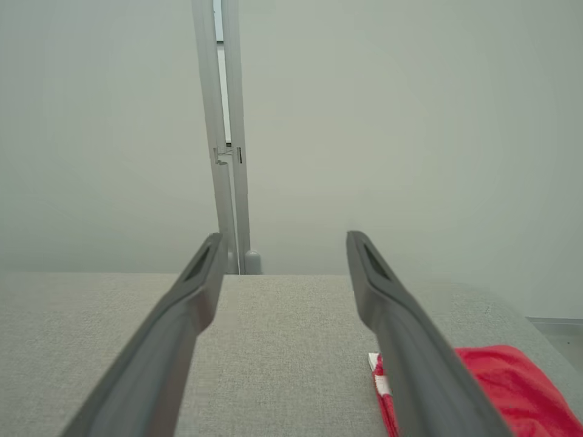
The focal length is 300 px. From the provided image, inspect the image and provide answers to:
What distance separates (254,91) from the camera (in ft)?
1.96

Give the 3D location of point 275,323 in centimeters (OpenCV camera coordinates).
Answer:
(-2.0, 13.0, 37.0)

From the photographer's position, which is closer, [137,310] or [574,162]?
[137,310]

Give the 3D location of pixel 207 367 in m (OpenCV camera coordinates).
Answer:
(-0.088, 0.155, 0.307)

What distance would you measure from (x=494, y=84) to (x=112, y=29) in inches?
29.04

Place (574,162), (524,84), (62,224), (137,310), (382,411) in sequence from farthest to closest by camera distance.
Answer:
(62,224)
(574,162)
(524,84)
(137,310)
(382,411)

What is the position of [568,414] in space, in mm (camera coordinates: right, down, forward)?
(231, 163, 246)

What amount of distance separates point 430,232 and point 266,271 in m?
0.41

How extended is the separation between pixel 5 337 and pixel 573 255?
3.630 ft

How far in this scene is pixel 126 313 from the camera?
37.4 centimetres

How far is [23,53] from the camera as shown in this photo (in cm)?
54.6

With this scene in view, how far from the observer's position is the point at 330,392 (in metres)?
0.29

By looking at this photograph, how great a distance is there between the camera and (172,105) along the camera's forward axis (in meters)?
0.60

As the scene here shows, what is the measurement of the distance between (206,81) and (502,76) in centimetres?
57.1

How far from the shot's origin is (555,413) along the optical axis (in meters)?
0.25

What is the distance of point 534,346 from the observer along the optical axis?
358 millimetres

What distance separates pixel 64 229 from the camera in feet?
2.36

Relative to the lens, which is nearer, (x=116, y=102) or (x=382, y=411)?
(x=382, y=411)

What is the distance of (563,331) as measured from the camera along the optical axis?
83.2cm

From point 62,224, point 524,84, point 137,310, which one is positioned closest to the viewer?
point 137,310

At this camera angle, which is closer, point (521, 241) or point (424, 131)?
point (424, 131)

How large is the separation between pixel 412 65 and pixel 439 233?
1.246 ft
